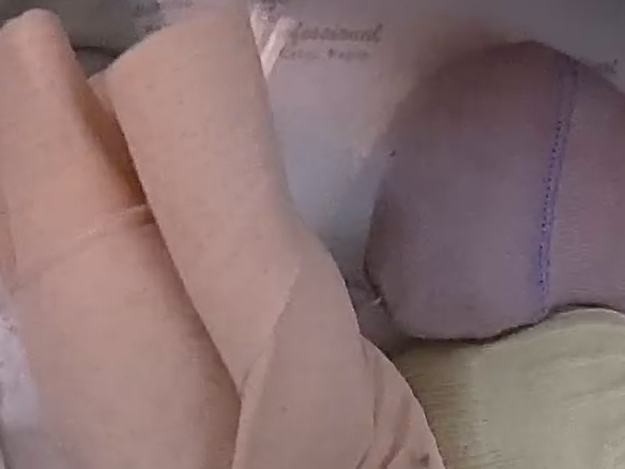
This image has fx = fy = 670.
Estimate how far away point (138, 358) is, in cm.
9.7
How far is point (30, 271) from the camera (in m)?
0.099
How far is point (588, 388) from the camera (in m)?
0.177
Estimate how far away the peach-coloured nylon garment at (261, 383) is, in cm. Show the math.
True size: about 5.0 cm
Edges: (76, 466), (362, 339)
Size in pixels = sqrt((362 - 76)^2 + (466 - 339)^2) = 313 px
Distance = focal length * true size / size in pixels = 670 * 5.0 / 313 = 10.7 cm
